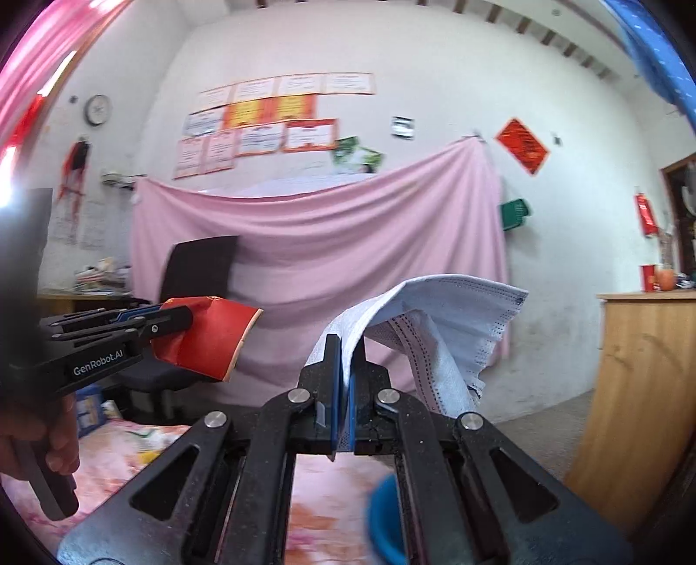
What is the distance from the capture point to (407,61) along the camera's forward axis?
1.28 m

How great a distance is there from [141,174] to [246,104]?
0.80 metres

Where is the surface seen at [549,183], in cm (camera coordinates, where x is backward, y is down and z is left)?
(-121.2, -57.7, -127.7)

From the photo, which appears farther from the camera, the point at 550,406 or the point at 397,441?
the point at 550,406

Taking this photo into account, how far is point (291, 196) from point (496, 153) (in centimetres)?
115.9

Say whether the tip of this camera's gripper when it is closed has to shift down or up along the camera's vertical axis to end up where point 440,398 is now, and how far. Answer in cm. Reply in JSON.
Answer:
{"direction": "down", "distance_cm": 3.9}

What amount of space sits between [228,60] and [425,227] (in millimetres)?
1792

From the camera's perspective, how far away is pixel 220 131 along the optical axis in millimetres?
1252

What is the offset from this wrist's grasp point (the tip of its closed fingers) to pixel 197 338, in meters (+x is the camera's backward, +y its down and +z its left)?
(-0.044, 0.010, 0.109)

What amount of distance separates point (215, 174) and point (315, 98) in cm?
70.1

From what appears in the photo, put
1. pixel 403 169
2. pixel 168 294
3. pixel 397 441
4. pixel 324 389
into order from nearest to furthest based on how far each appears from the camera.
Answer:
pixel 397 441, pixel 324 389, pixel 168 294, pixel 403 169

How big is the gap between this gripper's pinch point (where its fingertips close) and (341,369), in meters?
0.03

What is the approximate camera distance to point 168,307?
0.578ft

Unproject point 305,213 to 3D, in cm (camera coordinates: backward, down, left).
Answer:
(-114.6, -27.8, 16.8)

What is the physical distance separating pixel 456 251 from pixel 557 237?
768 millimetres

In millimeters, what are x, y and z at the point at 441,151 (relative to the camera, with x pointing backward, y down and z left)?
(-1194, -636, -503)

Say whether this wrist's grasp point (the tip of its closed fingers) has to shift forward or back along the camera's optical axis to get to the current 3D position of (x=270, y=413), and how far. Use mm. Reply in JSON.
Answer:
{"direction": "back", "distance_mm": 60}

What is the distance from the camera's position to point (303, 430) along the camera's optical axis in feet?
0.23

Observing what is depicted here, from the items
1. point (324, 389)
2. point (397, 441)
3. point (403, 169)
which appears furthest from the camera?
point (403, 169)

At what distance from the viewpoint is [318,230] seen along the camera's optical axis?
114.1 cm

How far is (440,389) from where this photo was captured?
0.478 feet

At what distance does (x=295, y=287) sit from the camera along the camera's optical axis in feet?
3.71

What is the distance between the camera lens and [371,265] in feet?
3.70

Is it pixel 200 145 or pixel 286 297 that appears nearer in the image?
pixel 286 297

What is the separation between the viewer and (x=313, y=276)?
44.90 inches

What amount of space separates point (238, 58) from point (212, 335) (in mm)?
2052
